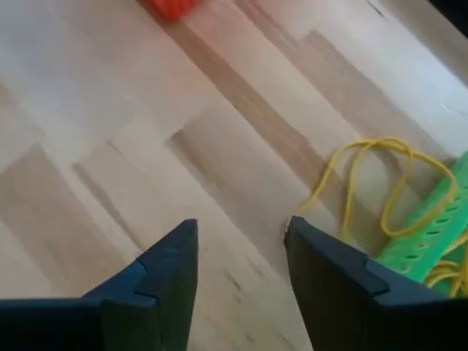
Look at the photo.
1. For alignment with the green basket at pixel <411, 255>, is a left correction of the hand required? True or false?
false
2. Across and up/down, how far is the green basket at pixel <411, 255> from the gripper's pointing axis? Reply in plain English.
Aligning the claw with the green basket at pixel <411, 255> in the gripper's own frame takes 72 millimeters to the right and 22 millimeters down.
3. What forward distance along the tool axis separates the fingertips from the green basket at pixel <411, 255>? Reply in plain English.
The along-axis distance from the fingertips to the green basket at pixel <411, 255> works out to 18 millimeters.
